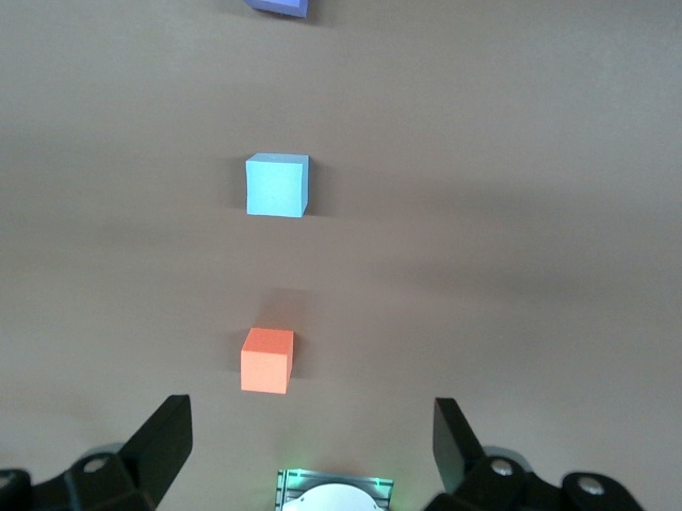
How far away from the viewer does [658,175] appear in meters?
0.493

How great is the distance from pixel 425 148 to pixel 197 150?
10.70 inches

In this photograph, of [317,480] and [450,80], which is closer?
[450,80]

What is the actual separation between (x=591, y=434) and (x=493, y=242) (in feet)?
1.243

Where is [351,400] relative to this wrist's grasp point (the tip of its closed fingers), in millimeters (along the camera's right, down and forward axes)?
(22, 159, 464)

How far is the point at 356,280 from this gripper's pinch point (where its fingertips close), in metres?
0.390

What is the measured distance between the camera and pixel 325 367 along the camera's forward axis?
60.6cm

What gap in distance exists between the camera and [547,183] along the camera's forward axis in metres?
0.499

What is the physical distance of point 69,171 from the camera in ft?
1.653

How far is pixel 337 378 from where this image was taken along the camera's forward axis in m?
0.613

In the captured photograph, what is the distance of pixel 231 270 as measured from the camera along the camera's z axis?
55.1 cm

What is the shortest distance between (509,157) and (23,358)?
0.736 m

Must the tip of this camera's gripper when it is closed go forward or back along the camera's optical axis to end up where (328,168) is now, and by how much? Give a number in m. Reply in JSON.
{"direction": "forward", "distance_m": 0.334}

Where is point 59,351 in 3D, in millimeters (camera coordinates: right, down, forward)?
(-421, 140, 604)

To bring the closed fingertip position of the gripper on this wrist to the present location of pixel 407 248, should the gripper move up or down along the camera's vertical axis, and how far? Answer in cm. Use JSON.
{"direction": "up", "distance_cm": 7.1}

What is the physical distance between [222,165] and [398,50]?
0.793 feet

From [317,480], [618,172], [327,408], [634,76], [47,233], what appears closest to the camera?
[634,76]

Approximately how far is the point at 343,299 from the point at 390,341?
9.3 cm

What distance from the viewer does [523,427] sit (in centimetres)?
64.1

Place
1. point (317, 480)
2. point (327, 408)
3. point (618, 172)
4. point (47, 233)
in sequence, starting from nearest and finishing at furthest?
point (618, 172)
point (47, 233)
point (327, 408)
point (317, 480)

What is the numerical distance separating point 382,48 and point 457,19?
0.277 ft

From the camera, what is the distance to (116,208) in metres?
0.521

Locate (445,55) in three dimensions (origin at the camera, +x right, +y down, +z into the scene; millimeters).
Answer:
(112, -221, 449)

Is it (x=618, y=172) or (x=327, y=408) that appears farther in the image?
(x=327, y=408)

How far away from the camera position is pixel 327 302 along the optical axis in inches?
22.26

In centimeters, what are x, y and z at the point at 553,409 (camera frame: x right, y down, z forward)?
(32.2, 23.4, 62.7)

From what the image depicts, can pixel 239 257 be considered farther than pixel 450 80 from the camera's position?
Yes
